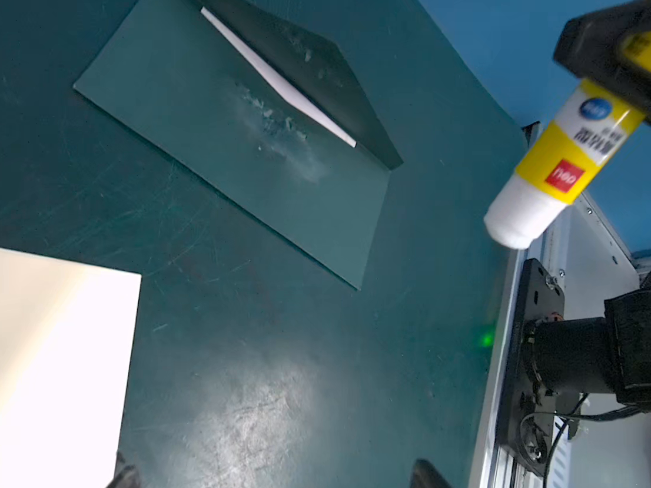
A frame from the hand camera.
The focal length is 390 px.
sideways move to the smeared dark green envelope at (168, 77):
left by 2.7 inches
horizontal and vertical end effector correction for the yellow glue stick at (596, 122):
right by 4.7 inches and up by 2.3 inches
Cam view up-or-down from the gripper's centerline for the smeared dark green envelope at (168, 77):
up
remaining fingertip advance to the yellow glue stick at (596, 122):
3.5 inches
